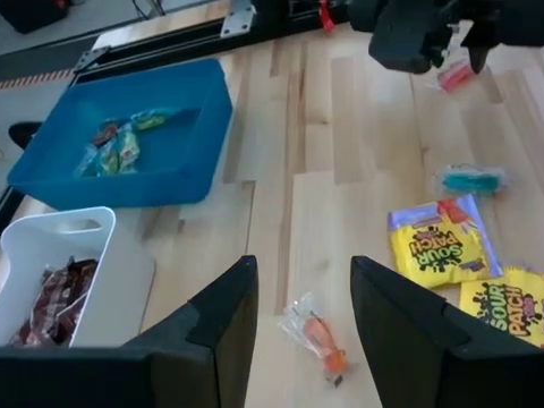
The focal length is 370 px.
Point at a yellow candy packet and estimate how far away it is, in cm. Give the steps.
Location: (441, 248)
Endpoints: (395, 255), (485, 234)
Size in pixels = √((485 - 395)² + (255 - 234)²) = 92 px
True size ≈ 7.5 cm
Depth = focal length · true size / size in pixels = 370 · 7.5 / 92 = 30.2 cm
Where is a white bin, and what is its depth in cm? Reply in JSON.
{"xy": [83, 234], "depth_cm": 37.7}
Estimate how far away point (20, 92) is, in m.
2.82
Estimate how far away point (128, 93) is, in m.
0.53
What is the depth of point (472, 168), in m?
0.33
